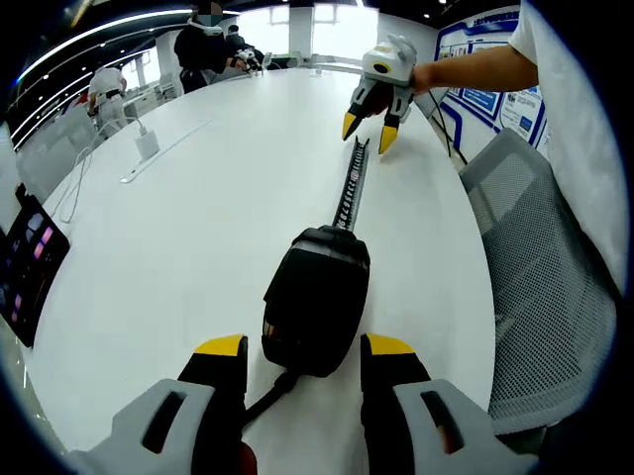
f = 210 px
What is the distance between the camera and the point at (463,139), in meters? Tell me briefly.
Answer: Depth: 2.022 m.
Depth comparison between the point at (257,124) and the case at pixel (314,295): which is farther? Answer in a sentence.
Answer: The more distant is the point at (257,124).
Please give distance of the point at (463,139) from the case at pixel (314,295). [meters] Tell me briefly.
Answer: 3.137 m
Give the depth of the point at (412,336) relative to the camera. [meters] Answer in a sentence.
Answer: The camera is 0.147 m from the point at (412,336).
